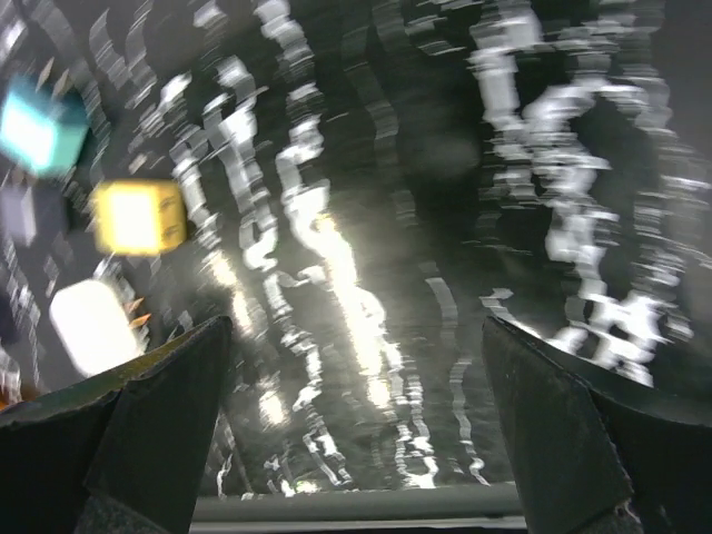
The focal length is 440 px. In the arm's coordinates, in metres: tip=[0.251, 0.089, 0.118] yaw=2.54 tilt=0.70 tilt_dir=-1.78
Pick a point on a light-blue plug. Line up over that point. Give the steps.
Light-blue plug: pixel (42, 128)
Where the gripper would land: (414, 264)
Error right in the picture ~ -0.225 m
Error up in the picture ~ 0.079 m
Picture right, in the arm's axes = (cos(yaw), sin(yaw)) = (cos(2.54), sin(2.54)) = (-0.824, 0.566)
Picture up, in the arm's axes = (-sin(yaw), cos(yaw)) = (-0.566, -0.824)
Move = error right * picture right + error up * picture up = -0.225 * (-0.824, 0.566) + 0.079 * (-0.566, -0.824) = (0.141, -0.192) m
Goal = tip + move = (0.251, 0.089) + (0.141, -0.192) = (0.392, -0.103) m
Length of the move = sqrt(0.141**2 + (-0.192)**2) = 0.238 m
Lined up before moving (within 0.02 m)? 0.238 >= 0.02, so no
